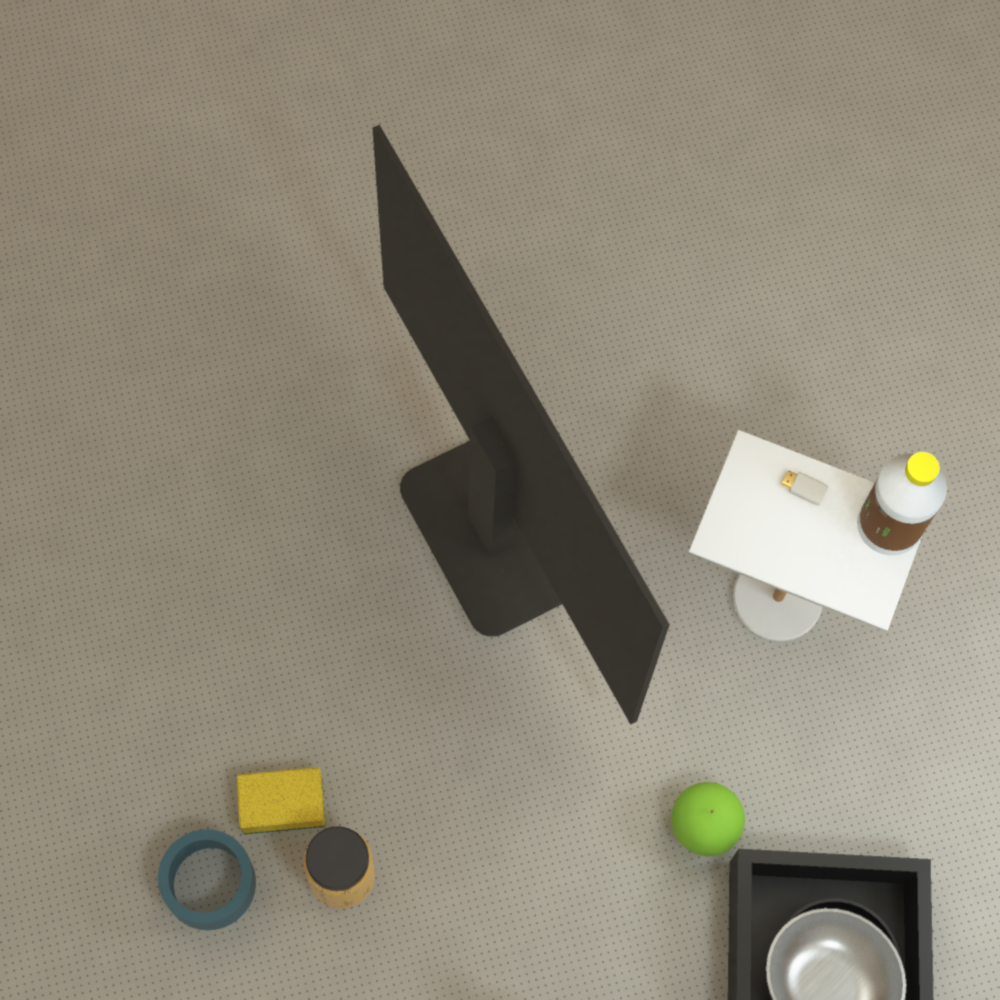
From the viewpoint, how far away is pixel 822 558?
2.108 metres

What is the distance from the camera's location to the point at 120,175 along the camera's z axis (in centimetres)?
250.9

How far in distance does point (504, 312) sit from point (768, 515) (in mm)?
489

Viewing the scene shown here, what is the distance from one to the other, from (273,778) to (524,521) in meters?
0.382

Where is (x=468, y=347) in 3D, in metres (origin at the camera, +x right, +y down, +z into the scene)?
(-0.031, -0.151, 2.071)

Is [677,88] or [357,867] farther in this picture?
[677,88]

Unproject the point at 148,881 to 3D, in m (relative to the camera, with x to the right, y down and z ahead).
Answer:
(-0.373, 0.405, 2.219)

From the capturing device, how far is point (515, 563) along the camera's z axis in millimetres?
2340

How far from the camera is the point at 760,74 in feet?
8.453

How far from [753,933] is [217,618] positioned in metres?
0.676

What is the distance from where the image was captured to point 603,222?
250.1cm

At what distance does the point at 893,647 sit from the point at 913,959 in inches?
13.85

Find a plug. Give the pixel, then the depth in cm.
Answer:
[805,487], 212.2 cm

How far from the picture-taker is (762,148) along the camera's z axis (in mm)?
2541

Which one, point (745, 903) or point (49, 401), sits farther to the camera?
point (49, 401)

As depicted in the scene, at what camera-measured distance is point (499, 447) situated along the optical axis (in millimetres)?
2097

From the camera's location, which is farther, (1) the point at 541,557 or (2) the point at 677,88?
(2) the point at 677,88

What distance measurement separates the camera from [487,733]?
7.488 ft
